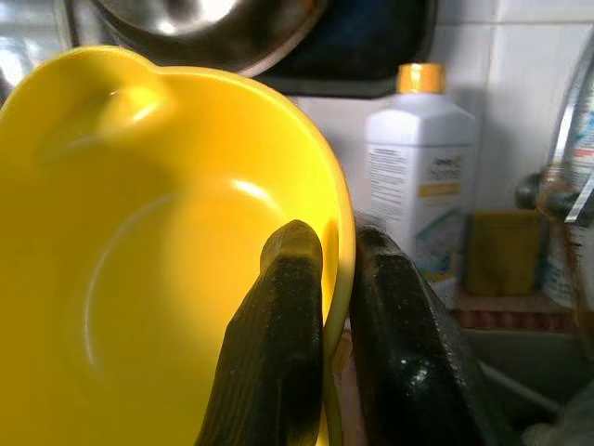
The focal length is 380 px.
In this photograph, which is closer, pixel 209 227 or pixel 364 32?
pixel 209 227

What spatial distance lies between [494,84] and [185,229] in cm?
35.8

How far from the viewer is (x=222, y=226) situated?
0.14 m

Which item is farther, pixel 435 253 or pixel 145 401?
pixel 435 253

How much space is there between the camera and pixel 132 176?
148 mm

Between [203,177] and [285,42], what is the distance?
21.9 cm

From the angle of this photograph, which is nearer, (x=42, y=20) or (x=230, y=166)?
(x=230, y=166)

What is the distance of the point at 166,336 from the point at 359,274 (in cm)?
9.4

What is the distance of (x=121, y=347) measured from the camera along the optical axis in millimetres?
140

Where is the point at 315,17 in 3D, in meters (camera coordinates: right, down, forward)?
(0.016, -0.166, 0.308)

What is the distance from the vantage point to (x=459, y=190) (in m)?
0.31

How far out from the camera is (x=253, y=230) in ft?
0.46

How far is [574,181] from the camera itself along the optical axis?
0.35m

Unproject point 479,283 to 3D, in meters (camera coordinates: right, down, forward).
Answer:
(0.195, 0.070, 0.393)

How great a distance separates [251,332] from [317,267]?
2.0cm

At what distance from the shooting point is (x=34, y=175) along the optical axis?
5.42 inches

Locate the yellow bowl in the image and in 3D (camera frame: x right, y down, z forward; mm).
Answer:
(157, 261), at (-55, 17, 149)

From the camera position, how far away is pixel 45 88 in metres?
0.13
